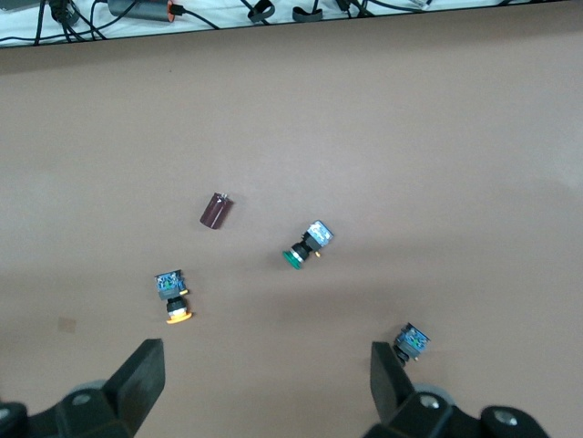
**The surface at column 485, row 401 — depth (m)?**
0.559 m.

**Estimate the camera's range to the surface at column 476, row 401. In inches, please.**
22.0 in.

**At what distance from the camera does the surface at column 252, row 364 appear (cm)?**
57.2 cm.

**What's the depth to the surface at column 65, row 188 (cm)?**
57.2 cm.

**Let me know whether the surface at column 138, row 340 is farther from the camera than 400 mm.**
Yep.

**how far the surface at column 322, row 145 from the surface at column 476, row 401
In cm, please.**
47.6 cm.

